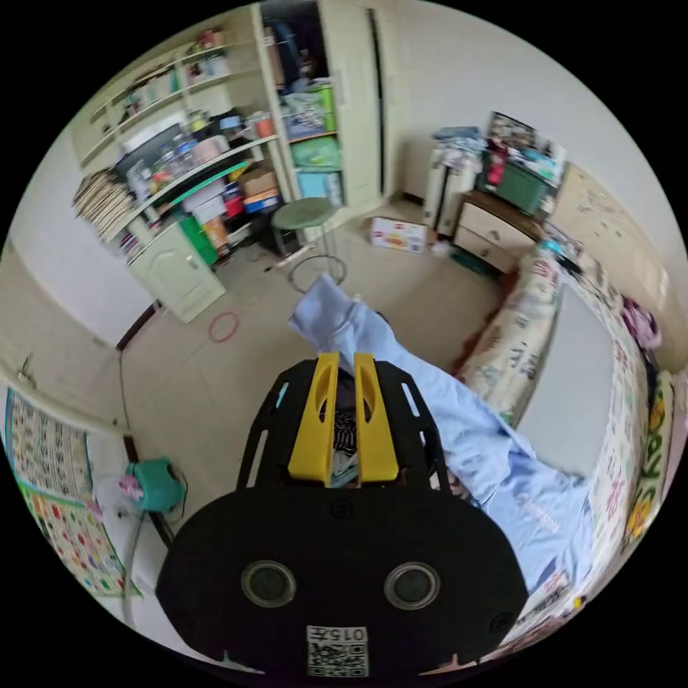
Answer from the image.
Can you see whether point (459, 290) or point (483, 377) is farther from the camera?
Point (459, 290)
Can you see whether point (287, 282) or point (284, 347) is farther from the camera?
Point (287, 282)
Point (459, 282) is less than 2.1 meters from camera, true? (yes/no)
Yes
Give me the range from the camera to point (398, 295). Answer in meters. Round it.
~1.4 meters
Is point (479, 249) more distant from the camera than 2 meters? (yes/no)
No
